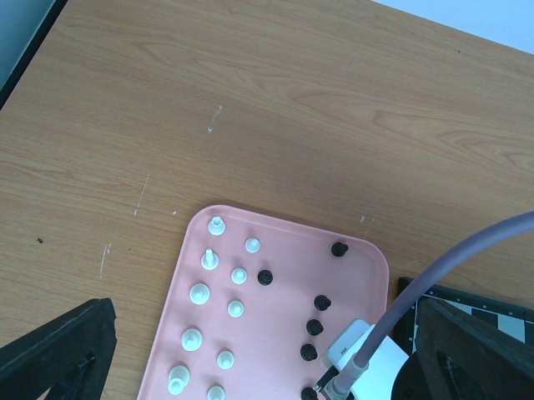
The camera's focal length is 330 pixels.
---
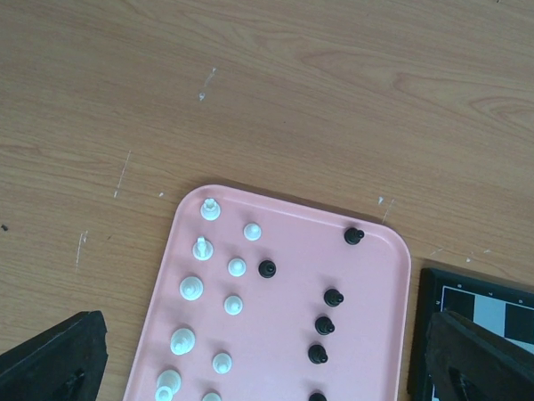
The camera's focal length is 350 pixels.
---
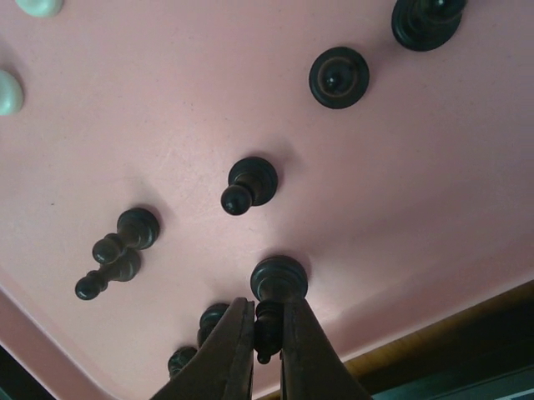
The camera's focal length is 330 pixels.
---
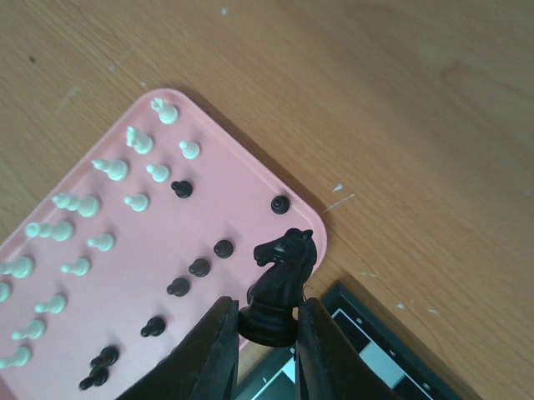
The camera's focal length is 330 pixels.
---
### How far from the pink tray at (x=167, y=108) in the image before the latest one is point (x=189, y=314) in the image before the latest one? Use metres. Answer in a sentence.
The straight-line distance between point (x=189, y=314) in the image before the latest one and the pink tray at (x=167, y=108) in the image before the latest one is 0.080 m.

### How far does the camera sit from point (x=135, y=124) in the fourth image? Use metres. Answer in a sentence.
The depth at point (x=135, y=124) in the fourth image is 0.307 m.

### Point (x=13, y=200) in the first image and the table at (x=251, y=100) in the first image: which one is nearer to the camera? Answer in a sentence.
Comparing how far point (x=13, y=200) in the first image and the table at (x=251, y=100) in the first image are from the camera, the nearer is point (x=13, y=200) in the first image.

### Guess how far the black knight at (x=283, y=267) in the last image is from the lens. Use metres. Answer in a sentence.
The black knight at (x=283, y=267) in the last image lies at roughly 0.088 m from the camera.

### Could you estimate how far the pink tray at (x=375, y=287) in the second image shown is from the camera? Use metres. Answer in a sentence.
The depth at the pink tray at (x=375, y=287) in the second image shown is 0.321 m.

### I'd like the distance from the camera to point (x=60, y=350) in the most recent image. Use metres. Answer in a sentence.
Point (x=60, y=350) in the most recent image appears at a camera distance of 0.286 m.

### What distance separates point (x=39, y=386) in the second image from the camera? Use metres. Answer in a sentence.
Looking through the camera, point (x=39, y=386) in the second image is about 0.067 m away.

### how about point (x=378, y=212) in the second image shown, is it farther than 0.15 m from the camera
yep

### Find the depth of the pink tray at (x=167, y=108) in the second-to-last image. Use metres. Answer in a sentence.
The pink tray at (x=167, y=108) in the second-to-last image lies at roughly 0.104 m from the camera.

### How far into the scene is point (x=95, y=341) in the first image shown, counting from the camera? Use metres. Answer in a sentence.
Relative to the camera, point (x=95, y=341) in the first image shown sits at a depth of 0.085 m.

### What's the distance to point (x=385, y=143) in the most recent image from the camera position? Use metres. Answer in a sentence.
Measured from the camera, point (x=385, y=143) in the most recent image is 0.277 m away.

